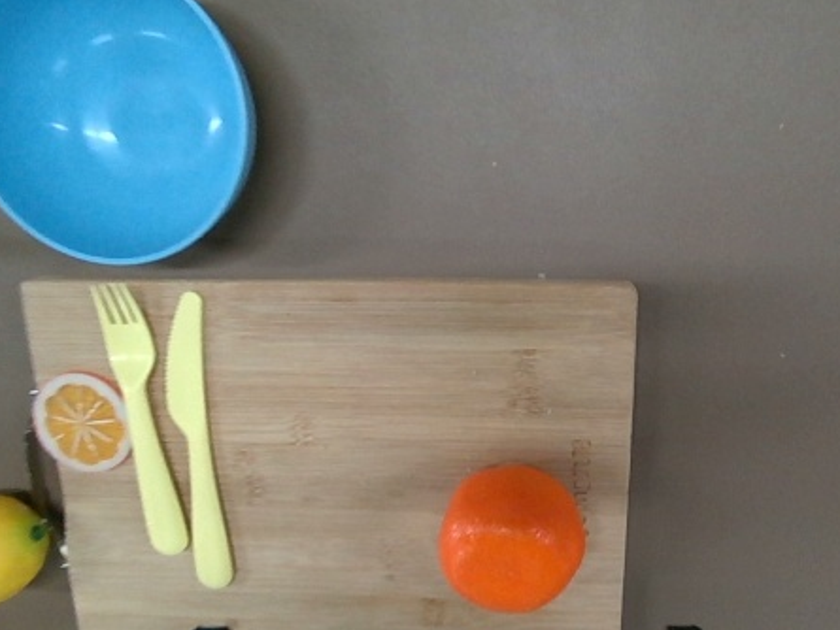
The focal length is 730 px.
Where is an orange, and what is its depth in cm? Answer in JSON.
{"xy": [514, 538], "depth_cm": 34.6}
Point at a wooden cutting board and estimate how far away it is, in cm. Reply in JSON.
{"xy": [363, 395], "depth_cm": 39.7}
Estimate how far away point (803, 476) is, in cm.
41.0
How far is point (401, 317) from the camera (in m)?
0.385
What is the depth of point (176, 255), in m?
0.397
